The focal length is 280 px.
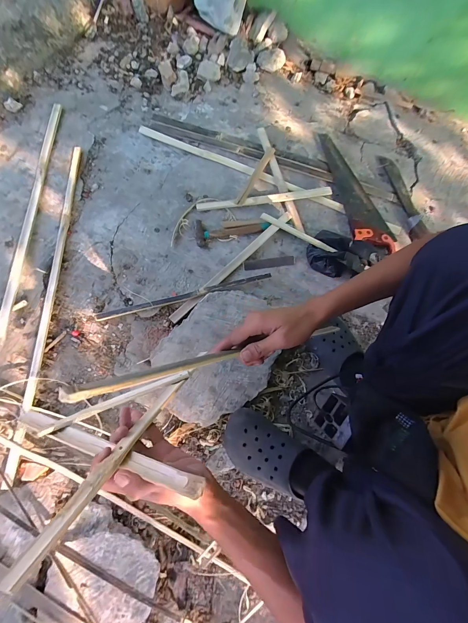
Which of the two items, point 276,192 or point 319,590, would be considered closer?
point 319,590

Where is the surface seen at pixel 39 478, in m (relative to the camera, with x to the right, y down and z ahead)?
(-0.406, 0.350, 0.587)

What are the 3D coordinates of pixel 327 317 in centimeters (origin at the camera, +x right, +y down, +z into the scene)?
(13.6, 0.8, 40.9)

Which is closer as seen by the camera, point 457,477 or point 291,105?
point 457,477

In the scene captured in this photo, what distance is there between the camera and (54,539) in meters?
0.267

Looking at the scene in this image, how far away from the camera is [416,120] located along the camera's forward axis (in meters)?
1.022

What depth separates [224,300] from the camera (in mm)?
688

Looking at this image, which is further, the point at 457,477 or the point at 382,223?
the point at 382,223

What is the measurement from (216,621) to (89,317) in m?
0.693

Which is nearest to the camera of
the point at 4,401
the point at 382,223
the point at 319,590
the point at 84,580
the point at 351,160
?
the point at 319,590

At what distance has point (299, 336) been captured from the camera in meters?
0.392

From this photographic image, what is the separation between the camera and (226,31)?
106.9 cm

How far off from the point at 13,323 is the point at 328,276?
2.700 feet

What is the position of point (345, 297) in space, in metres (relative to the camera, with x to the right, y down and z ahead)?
(0.165, -0.021, 0.417)

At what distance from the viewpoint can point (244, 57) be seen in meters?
1.047

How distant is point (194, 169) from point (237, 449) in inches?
32.03

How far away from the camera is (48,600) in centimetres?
50.7

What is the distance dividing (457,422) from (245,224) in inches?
25.86

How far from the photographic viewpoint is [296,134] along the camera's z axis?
965 mm

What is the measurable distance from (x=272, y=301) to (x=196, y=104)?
79.6 centimetres

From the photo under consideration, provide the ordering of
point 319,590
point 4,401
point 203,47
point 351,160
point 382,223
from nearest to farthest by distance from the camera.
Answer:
point 319,590 < point 4,401 < point 382,223 < point 351,160 < point 203,47

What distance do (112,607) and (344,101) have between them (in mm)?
1579

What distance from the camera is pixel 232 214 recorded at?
0.835 m
